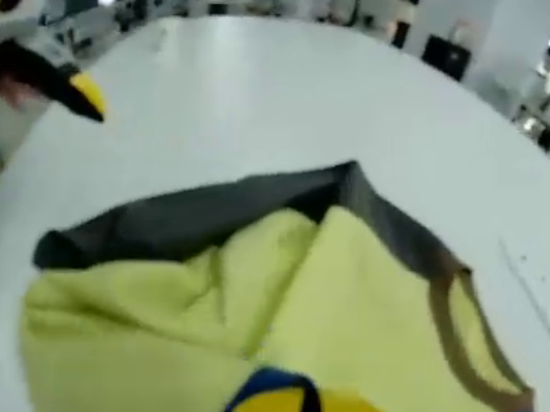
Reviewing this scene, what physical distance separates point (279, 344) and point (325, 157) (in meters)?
0.210

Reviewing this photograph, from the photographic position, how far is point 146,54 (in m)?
0.594

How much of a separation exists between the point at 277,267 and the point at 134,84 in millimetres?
445

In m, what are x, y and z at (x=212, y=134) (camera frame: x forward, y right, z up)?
(0.316, -0.070, 0.081)

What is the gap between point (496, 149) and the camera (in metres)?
0.453

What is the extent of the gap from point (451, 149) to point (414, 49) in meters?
2.698

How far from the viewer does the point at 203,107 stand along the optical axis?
0.368 metres

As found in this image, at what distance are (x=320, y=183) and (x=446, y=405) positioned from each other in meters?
0.198

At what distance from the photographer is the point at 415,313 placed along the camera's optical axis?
16.7 cm

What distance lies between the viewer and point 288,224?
195 millimetres

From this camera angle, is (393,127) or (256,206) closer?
(256,206)

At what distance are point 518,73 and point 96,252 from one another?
267.7cm

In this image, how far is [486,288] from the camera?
0.196m

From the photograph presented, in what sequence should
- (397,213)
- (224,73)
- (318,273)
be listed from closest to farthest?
(318,273) → (397,213) → (224,73)

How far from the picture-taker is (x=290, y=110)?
38.5cm

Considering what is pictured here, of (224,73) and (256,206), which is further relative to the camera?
(224,73)

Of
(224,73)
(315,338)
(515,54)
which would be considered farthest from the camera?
(515,54)

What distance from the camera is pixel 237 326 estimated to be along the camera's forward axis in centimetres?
14.3

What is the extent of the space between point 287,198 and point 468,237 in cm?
18.5

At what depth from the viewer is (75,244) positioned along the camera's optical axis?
17.5 centimetres

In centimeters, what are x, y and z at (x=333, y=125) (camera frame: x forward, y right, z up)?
(36.7, 7.4, 10.6)

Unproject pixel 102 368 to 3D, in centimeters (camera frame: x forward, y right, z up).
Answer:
(11.9, -9.6, -8.1)

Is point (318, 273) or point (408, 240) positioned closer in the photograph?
point (318, 273)
